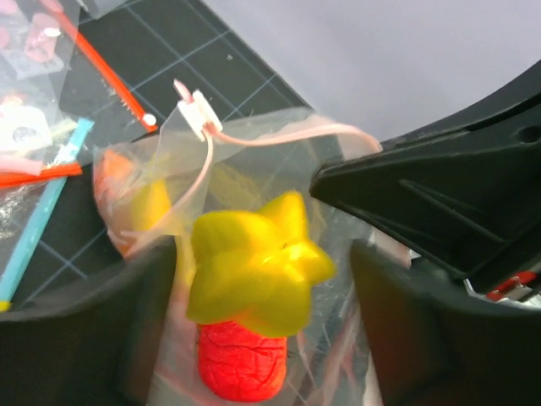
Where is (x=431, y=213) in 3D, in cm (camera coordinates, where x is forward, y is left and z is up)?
(14.1, -6.8, -0.4)

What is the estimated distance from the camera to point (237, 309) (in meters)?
0.13

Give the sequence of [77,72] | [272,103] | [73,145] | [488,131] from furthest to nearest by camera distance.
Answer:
[272,103], [77,72], [73,145], [488,131]

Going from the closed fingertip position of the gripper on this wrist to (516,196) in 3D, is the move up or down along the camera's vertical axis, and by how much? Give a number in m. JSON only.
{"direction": "up", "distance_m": 0.021}

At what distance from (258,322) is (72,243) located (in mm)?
268

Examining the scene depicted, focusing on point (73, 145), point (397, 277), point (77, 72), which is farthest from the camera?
point (77, 72)

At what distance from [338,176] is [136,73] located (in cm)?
40.2

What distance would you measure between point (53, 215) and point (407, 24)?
54.6 centimetres

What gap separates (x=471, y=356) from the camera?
6.2 cm

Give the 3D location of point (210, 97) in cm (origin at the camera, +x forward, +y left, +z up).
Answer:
(49.0, 9.1, 15.8)

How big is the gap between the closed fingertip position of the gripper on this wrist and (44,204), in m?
0.28

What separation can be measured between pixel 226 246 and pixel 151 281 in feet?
0.11

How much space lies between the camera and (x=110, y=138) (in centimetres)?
38.5

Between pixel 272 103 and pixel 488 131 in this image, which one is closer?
pixel 488 131

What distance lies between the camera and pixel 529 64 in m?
0.47

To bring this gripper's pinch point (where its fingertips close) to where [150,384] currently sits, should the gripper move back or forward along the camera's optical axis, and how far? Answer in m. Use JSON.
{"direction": "back", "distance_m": 0.036}

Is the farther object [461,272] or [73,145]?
[73,145]

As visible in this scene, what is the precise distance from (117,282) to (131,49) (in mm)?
453

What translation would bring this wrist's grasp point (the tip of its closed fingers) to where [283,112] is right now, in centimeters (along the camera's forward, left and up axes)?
(39.7, -2.4, 16.9)

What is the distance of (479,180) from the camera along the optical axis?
0.13 m

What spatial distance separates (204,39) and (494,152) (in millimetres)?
517

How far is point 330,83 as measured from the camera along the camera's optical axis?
629mm

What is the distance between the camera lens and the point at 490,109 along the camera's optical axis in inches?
5.16

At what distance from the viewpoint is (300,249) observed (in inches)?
5.31

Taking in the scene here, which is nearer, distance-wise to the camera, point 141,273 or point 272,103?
point 141,273

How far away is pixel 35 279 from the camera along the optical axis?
0.983 feet

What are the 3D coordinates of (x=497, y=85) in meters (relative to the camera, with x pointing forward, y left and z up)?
(0.502, -0.346, 0.183)
